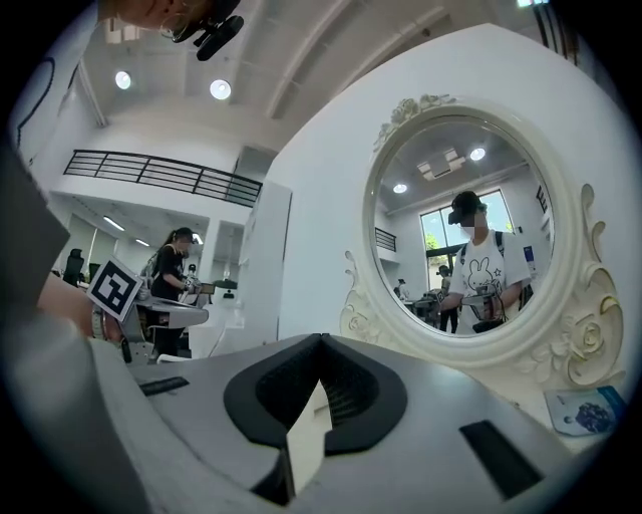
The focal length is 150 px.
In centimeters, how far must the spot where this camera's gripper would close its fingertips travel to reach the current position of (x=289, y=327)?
86.2

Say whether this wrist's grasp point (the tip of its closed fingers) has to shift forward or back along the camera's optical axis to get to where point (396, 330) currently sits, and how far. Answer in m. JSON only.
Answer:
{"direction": "forward", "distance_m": 0.194}

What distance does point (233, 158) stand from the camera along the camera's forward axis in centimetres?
349.6

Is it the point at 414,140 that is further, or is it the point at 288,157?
the point at 288,157

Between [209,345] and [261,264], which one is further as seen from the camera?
[261,264]

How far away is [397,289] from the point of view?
14.60 inches

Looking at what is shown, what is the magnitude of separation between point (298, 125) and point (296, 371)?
6166 millimetres

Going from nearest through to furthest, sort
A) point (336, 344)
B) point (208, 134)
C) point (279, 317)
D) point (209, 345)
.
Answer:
1. point (336, 344)
2. point (209, 345)
3. point (279, 317)
4. point (208, 134)

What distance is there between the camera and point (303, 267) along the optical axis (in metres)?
0.81

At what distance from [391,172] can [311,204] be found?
51.3 centimetres

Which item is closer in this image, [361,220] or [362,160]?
[361,220]

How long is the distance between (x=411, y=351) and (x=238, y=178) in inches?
175.39

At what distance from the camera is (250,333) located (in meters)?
0.91

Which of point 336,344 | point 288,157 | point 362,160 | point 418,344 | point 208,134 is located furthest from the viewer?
point 208,134

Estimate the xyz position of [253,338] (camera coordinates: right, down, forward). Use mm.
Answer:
(-464, 568, 910)

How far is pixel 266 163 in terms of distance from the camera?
4098 mm

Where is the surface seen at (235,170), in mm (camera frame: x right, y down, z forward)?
(-2360, -2357, 3507)

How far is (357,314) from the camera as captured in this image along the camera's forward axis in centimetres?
41.3

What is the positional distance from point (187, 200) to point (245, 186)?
1445mm

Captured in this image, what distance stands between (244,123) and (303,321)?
19.080ft

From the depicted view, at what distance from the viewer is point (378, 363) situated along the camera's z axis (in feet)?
0.22

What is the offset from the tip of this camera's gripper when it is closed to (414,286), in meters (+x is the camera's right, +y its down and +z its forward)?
(0.239, 0.023, 0.231)

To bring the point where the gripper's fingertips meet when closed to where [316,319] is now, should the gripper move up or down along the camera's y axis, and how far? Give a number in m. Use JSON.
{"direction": "down", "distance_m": 0.223}

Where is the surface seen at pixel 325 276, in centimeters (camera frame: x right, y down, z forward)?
(1.8, 8.5, 61.9)

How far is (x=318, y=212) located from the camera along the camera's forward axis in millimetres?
770

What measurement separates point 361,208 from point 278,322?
95.8 cm

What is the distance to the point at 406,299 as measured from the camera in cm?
34.4
